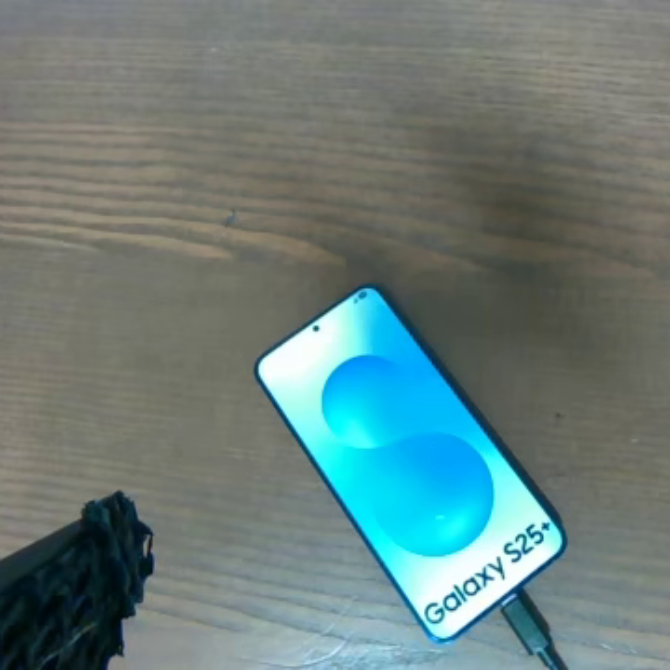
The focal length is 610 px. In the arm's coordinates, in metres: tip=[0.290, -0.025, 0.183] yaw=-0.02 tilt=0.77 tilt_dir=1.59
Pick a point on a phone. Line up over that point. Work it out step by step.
Phone: at (443, 503)
Going straight down, the gripper lands at: (435, 539)
Gap right in the picture ≈ 0.004 m
Gap up in the picture ≈ 0.015 m
Picture right, in the arm's axes = (cos(yaw), sin(yaw)) = (cos(-0.02), sin(-0.02)) = (1.000, -0.020)
Picture up, in the arm's axes = (-sin(yaw), cos(yaw)) = (0.020, 1.000)
Move = gap right · picture right + gap up · picture up = 0.004 · (1.000, -0.020) + 0.015 · (0.020, 1.000) = (0.004, 0.015) m
New position = tip + move = (0.290, -0.025) + (0.004, 0.015) = (0.294, -0.010) m
Distance to move = √(0.004² + 0.015²) = 0.016 m
Lined up before the move (within 0.02 m)? 0.016 < 0.02, so yes
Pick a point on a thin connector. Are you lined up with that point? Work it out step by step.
Thin connector: at (522, 613)
Going straight down, the gripper lands at: (435, 539)
Gap right in the picture ≈ 0.038 m
Gap up in the picture ≈ -0.031 m
Picture right, in the arm's axes = (cos(yaw), sin(yaw)) = (cos(-0.02), sin(-0.02)) = (1.000, -0.020)
Picture up, in the arm's axes = (-sin(yaw), cos(yaw)) = (0.020, 1.000)
Move = gap right · picture right + gap up · picture up = 0.038 · (1.000, -0.020) + (-0.031) · (0.020, 1.000) = (0.037, -0.032) m
New position = tip + move = (0.290, -0.025) + (0.037, -0.032) = (0.327, -0.057) m
Distance to move = √(0.037² + (-0.032)²) = 0.049 m
Lined up (within 0.02 m)? 0.049 ≥ 0.02, so no
